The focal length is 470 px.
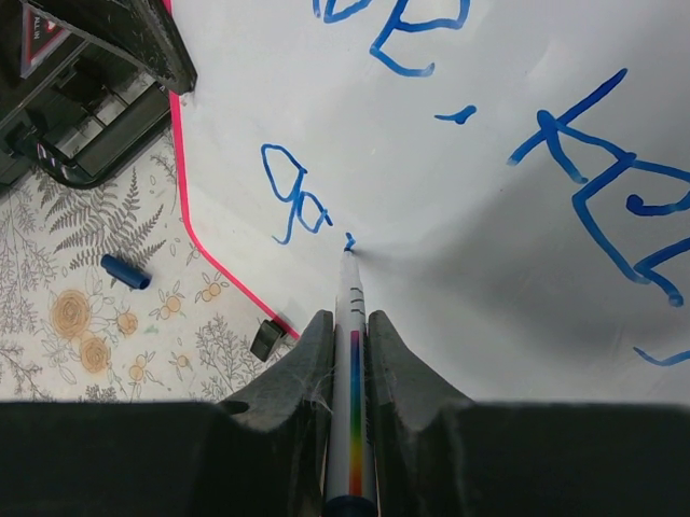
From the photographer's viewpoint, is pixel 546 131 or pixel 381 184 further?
pixel 381 184

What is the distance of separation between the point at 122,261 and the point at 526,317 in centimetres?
31.7

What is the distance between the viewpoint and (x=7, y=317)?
39.8 cm

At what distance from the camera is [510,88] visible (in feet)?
0.387

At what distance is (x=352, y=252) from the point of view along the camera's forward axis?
0.654 ft

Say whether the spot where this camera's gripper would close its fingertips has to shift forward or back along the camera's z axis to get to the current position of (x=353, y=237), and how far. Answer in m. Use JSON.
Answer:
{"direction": "forward", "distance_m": 0.047}

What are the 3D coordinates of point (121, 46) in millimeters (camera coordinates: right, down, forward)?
(-98, -93, 206)

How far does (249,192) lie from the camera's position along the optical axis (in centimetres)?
22.9

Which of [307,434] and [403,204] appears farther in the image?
[403,204]

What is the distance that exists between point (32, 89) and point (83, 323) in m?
0.179

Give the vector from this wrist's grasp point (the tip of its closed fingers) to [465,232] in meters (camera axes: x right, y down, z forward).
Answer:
(0.038, -0.029, 0.004)

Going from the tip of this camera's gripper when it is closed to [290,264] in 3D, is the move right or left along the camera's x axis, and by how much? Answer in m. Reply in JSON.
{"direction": "left", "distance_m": 0.030}

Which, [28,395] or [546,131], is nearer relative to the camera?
[546,131]

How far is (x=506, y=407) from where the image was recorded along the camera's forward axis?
34 millimetres

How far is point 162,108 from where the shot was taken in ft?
1.150

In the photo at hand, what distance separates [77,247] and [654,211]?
1.316 ft

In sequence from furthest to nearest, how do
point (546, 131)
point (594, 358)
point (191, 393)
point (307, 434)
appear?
1. point (191, 393)
2. point (594, 358)
3. point (546, 131)
4. point (307, 434)

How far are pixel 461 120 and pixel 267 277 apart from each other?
16.6 cm

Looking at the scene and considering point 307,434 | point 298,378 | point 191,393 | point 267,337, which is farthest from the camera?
point 191,393

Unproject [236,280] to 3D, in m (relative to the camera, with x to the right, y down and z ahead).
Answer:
(-0.070, 0.014, 0.303)

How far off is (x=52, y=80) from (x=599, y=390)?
38.9 cm

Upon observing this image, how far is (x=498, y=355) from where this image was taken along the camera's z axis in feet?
0.579

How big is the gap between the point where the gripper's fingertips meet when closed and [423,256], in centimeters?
4.2

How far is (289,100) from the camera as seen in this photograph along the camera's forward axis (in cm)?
17.4

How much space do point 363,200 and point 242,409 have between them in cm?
11.9

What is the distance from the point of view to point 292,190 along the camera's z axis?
0.205 meters

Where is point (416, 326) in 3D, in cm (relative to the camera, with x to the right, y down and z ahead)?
(3.1, 3.0, 20.1)
